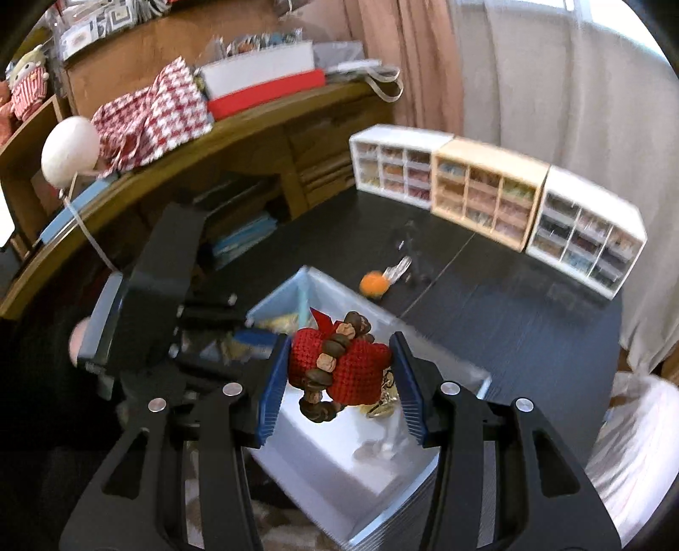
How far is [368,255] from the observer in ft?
1.277

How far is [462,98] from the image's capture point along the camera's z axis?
67.7 cm

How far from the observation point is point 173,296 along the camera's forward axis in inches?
3.92

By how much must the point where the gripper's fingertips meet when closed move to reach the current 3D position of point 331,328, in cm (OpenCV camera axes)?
(-0.5, -1.1, -1.1)

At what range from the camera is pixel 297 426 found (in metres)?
0.226

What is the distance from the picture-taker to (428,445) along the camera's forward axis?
63 millimetres

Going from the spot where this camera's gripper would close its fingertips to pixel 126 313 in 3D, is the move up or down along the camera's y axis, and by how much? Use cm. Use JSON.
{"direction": "up", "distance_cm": 1.7}

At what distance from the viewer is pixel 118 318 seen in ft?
0.302

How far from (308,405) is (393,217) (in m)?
0.394

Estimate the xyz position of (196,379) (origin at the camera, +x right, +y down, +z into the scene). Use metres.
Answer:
(-0.094, 0.069, 0.142)

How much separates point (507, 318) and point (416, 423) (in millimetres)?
267

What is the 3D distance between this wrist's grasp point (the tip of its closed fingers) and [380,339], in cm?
13.8

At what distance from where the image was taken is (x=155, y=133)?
27.2 cm

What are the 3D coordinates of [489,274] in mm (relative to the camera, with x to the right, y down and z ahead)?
(207, 1, 320)

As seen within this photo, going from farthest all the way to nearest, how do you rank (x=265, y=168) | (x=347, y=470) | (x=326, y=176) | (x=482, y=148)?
1. (x=326, y=176)
2. (x=265, y=168)
3. (x=482, y=148)
4. (x=347, y=470)

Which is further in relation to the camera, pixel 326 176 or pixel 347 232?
pixel 326 176

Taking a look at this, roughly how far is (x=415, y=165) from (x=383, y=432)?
410mm

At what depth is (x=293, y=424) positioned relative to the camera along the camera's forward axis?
228 millimetres

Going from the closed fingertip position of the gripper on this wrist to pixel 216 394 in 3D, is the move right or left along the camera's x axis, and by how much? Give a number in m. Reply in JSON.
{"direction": "left", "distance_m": 0.041}

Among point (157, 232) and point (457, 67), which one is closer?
point (157, 232)

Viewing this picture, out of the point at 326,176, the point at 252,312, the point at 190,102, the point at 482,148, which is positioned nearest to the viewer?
the point at 252,312

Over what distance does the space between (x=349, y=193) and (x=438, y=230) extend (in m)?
0.220

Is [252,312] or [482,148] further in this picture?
[482,148]

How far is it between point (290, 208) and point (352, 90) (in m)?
0.340

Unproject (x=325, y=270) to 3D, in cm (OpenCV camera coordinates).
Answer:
(-2.1, -0.5, 38.3)

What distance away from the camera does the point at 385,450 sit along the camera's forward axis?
0.593 feet

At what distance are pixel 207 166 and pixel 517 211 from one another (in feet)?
1.833
